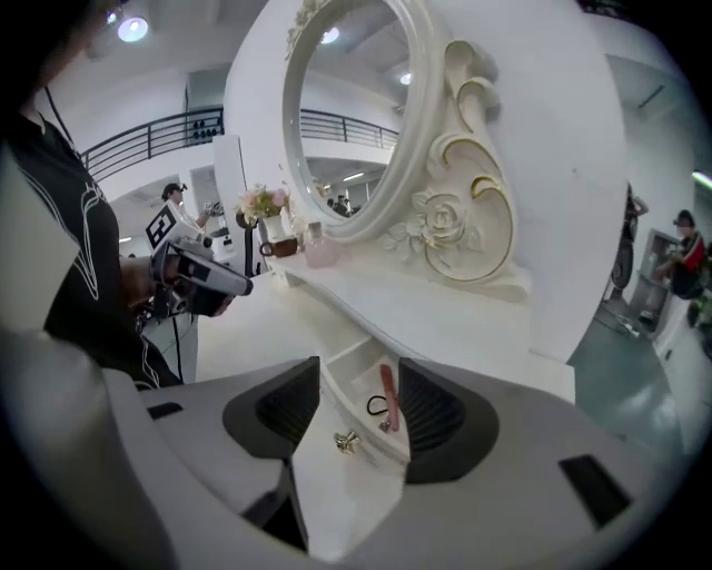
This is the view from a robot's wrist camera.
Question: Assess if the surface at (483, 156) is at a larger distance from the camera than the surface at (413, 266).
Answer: No

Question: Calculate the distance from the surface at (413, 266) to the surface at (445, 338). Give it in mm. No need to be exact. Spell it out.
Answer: One hundred forty-two millimetres

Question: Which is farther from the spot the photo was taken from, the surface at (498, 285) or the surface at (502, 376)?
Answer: The surface at (498, 285)

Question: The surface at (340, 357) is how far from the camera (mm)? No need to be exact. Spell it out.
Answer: One hundred eighty-five millimetres

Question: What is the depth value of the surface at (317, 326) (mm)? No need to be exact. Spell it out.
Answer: Three hundred forty-two millimetres

